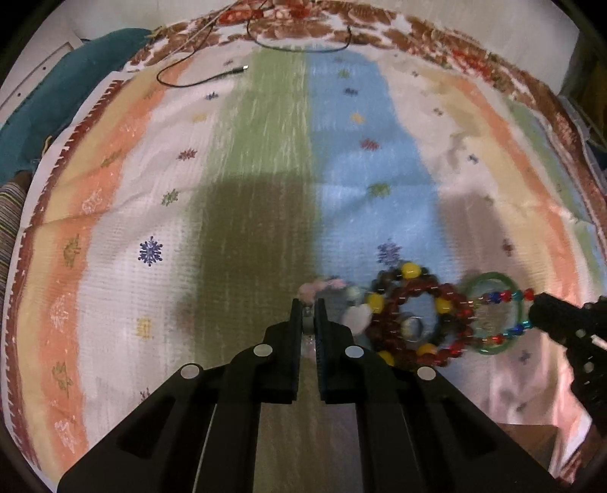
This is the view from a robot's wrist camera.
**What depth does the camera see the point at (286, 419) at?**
~12.0 centimeters.

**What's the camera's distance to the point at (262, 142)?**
~21.2 centimeters.

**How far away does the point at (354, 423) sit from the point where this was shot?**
~12.2 centimeters.

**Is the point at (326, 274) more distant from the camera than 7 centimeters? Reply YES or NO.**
YES.

